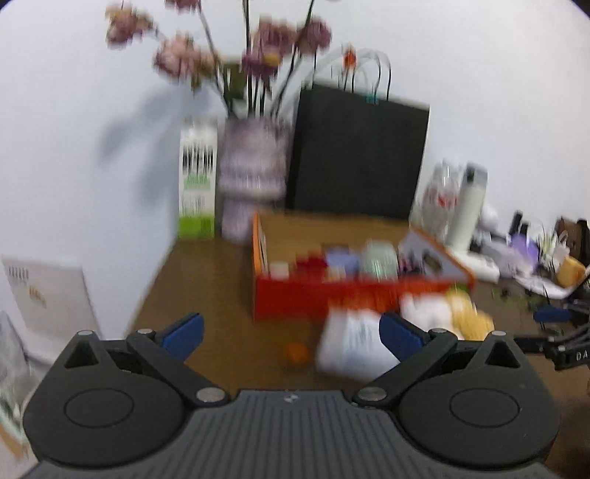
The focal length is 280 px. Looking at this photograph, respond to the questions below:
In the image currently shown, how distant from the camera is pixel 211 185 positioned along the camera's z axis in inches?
19.84

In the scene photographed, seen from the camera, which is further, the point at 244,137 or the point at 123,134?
the point at 123,134

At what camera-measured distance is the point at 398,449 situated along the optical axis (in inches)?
1.57

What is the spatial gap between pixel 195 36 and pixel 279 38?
0.963ft

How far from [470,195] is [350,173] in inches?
11.59

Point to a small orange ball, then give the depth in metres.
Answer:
(296,354), 0.271 metres

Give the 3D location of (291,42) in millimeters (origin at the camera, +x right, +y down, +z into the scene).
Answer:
(-3, -307, 330)

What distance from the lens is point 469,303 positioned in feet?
1.030

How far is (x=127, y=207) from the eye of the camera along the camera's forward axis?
586mm

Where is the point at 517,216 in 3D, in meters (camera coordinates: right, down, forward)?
(0.802, -0.110, 0.735)

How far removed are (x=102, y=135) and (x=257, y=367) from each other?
622mm

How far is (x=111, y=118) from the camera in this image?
493 millimetres

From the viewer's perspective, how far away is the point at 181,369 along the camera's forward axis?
6.8 centimetres

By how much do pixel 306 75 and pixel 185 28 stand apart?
305 mm

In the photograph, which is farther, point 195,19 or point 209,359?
point 195,19

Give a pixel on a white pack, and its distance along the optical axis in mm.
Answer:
[354,346], 246 mm

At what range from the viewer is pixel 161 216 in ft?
1.999

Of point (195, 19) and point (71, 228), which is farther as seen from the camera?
point (71, 228)

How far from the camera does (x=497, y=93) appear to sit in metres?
0.557
